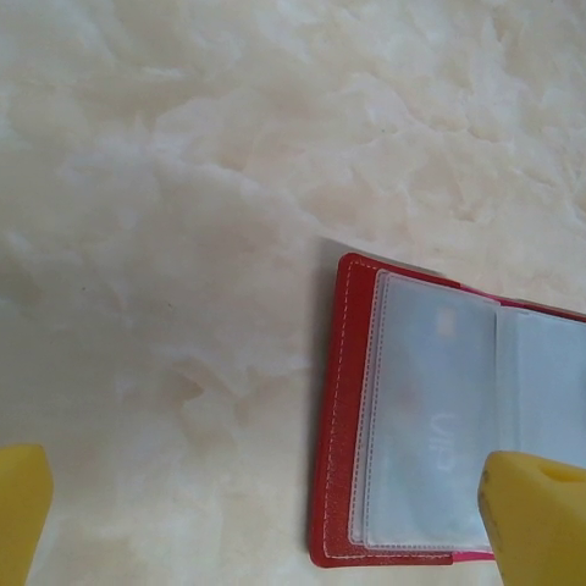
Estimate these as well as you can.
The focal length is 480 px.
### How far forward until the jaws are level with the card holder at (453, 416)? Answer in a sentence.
The gripper's remaining advance to be level with the card holder at (453, 416) is 2.8 inches.

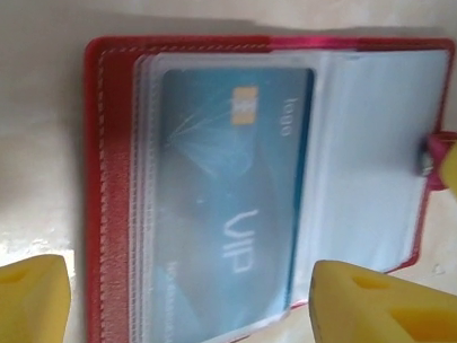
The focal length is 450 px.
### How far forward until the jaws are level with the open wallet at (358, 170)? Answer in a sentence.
The gripper's remaining advance to be level with the open wallet at (358, 170) is 2.8 inches.

